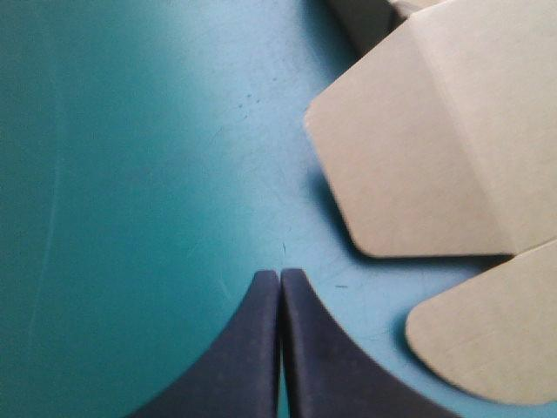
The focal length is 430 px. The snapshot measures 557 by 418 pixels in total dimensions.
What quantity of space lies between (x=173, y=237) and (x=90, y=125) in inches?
5.37

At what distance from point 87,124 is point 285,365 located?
1.148 ft

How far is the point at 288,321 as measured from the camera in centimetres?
9.0

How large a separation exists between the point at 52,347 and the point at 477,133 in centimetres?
32.4

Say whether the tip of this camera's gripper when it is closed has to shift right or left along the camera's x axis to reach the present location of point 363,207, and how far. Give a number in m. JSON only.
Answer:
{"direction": "right", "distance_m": 0.059}

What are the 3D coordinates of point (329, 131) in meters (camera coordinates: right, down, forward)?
(0.038, -0.039, 0.300)

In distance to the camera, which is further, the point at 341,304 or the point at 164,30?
the point at 164,30

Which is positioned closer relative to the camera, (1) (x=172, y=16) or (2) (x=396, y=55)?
(2) (x=396, y=55)

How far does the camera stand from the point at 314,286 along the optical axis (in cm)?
32.1

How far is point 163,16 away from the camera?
17.17 inches

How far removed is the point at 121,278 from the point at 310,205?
0.157 meters

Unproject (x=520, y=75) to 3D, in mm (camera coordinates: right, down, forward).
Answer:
(144, -66, 255)

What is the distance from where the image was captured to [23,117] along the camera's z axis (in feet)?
1.303

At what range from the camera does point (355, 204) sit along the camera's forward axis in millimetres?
298

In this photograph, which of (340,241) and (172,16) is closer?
(340,241)

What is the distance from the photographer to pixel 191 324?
1.033 feet

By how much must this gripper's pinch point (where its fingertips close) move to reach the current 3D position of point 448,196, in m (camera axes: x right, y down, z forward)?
(0.108, -0.026, 0.152)

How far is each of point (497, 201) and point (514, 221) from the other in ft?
0.054

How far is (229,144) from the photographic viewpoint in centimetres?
37.4

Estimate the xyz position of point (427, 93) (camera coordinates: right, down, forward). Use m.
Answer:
(0.093, -0.057, 0.263)

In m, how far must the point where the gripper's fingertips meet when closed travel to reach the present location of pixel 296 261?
0.211

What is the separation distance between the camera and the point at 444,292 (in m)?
0.291

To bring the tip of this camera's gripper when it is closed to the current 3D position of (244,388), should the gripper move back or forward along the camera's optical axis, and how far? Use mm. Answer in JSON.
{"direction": "back", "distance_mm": 55}

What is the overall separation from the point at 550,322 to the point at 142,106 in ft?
1.161

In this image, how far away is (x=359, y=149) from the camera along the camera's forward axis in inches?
11.40
